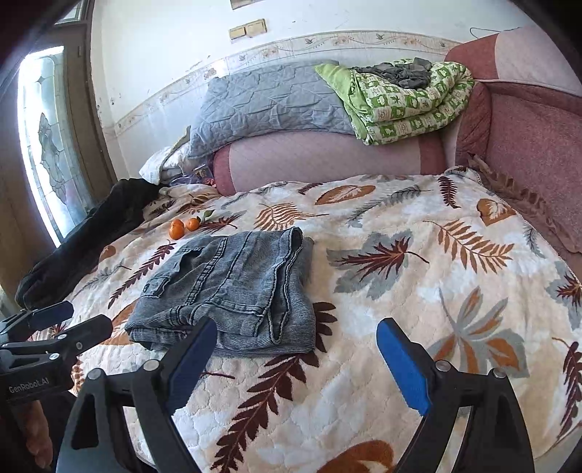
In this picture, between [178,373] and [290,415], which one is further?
[290,415]

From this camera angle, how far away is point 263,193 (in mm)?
630

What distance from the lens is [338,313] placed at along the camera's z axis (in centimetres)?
24.3

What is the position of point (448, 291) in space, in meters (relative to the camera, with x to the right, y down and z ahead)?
(0.185, 0.042, 0.221)

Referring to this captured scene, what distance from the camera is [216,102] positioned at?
2.101 ft

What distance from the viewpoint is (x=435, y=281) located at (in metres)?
0.240

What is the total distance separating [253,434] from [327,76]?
0.827 m

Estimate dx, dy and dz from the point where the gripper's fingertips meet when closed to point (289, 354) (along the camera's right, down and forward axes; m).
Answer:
(-0.006, 0.060, 0.076)

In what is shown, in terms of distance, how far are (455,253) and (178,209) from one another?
0.724 metres

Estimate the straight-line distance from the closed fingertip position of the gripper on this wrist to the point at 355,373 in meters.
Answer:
0.099

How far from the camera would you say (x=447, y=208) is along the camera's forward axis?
1.236ft

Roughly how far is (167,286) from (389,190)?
50.1 cm

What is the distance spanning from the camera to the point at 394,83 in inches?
17.28

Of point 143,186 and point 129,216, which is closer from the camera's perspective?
point 129,216

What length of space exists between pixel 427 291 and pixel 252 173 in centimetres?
63.3

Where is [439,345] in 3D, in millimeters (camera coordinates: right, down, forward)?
(140, 86, 170)

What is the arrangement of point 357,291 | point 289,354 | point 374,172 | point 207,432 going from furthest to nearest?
point 374,172, point 357,291, point 289,354, point 207,432

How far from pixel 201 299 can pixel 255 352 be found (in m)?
0.087

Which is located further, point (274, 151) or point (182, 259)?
point (274, 151)

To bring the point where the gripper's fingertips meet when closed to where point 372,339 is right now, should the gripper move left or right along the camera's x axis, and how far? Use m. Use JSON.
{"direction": "right", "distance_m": 0.076}

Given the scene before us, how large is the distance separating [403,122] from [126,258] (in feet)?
2.602

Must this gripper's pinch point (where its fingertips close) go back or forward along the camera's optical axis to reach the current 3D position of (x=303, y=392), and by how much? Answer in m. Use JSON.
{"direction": "forward", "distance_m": 0.042}

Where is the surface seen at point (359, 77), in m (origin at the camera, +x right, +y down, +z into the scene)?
(0.185, -0.515, 0.469)

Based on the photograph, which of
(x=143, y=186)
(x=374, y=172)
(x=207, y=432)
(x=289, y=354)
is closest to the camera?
(x=207, y=432)

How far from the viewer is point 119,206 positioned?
1.905 feet

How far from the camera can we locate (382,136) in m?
0.507

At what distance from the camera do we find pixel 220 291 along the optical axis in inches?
9.45
